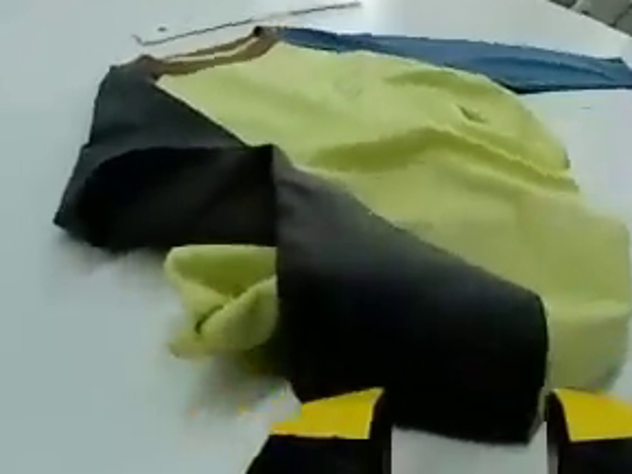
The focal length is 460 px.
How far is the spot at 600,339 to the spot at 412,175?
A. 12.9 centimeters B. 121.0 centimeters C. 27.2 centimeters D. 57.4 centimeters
A
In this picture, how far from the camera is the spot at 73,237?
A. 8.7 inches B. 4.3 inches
A
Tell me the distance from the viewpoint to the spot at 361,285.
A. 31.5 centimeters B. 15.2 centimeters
B
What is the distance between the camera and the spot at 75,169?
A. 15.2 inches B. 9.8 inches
B
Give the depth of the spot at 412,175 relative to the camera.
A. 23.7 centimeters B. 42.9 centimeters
A
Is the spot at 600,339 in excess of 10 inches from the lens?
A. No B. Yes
A
